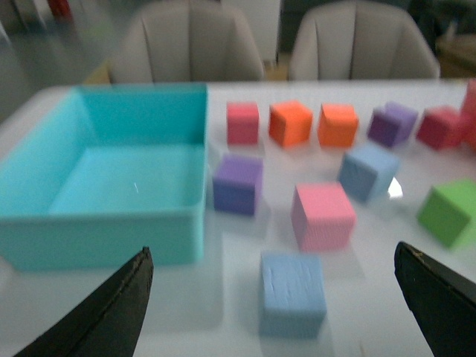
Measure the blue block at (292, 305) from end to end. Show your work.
Actual span ≈ 7.9 cm
Opposite edges: (291, 336), (294, 254)
Span in pixels = √((294 - 291)² + (336 - 254)²) = 82 px
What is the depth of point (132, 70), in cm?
89.9
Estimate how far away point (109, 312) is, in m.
0.072
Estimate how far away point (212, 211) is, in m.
0.433
